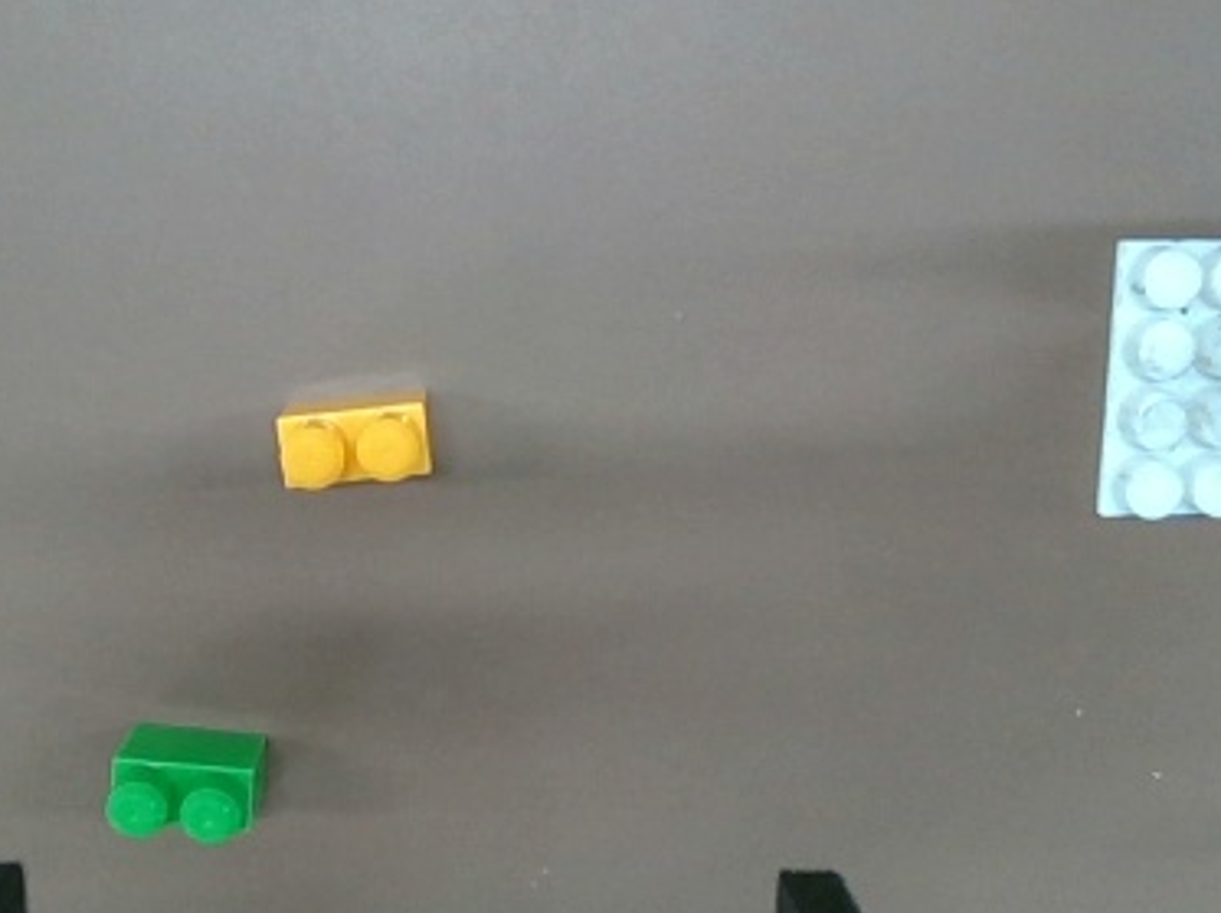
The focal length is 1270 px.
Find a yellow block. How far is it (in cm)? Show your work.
Pixel: (342, 443)
Edge pixels: (279, 453), (428, 433)
Span in pixels = √((428 − 279)² + (453 − 433)²) = 150 px
Actual span ≈ 6.3 cm
Distance from the camera = focal length × actual span / span in pixels = 1270 × 6.3 / 150 = 53.3 cm
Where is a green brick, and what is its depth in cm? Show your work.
Pixel: (184, 777)
Edge pixels: (111, 777), (261, 791)
Span in pixels = √((261 − 111)² + (791 − 777)²) = 151 px
Actual span ≈ 6.5 cm
Distance from the camera = focal length × actual span / span in pixels = 1270 × 6.5 / 151 = 54.7 cm
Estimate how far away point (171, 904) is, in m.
0.611
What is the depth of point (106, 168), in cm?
54.7
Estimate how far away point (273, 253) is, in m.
0.556
